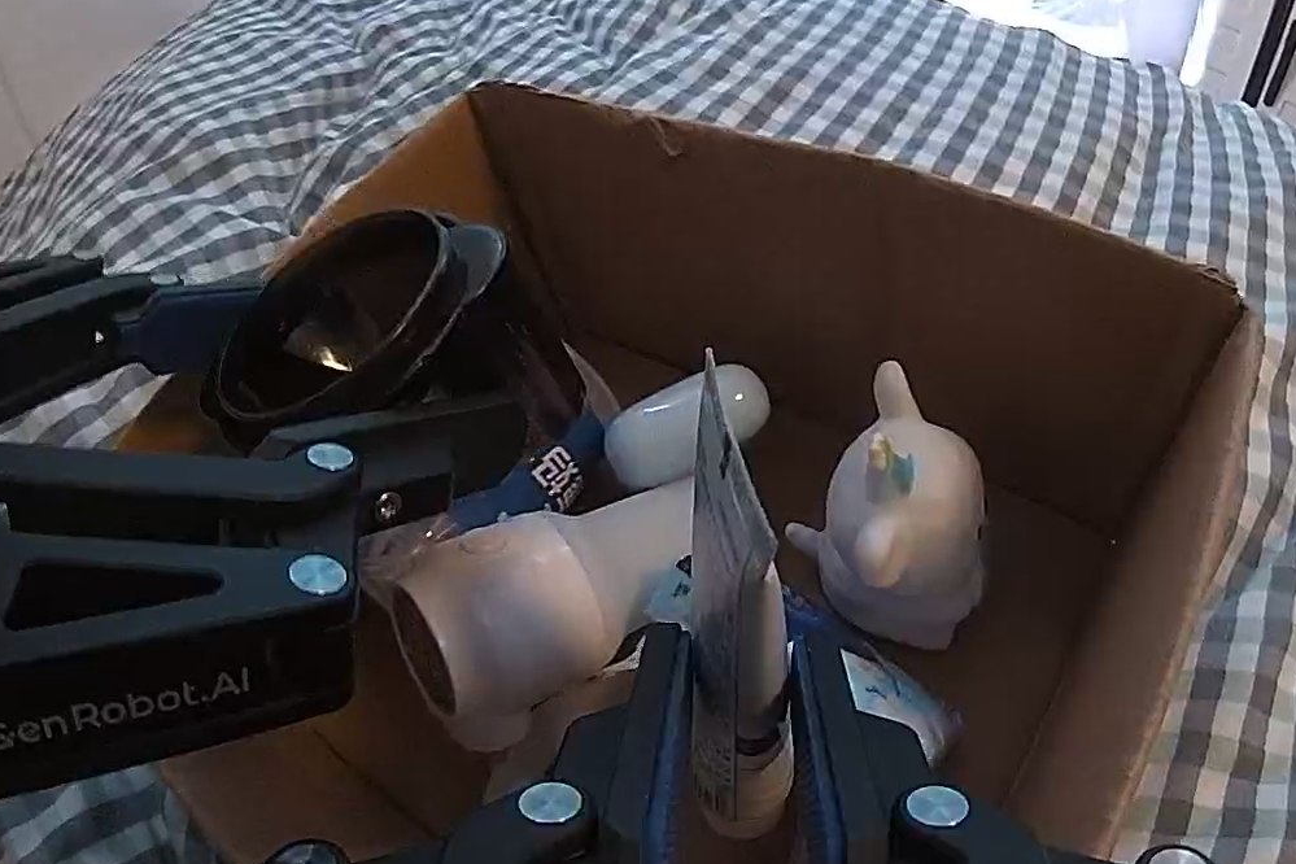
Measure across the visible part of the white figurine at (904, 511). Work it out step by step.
Real span ~ 4.2 cm
Edges: (834, 471), (986, 558)
Apparent span = sqrt((986 - 834)**2 + (558 - 471)**2) = 175 px
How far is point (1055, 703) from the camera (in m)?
0.191
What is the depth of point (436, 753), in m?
0.211
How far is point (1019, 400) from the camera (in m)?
0.198
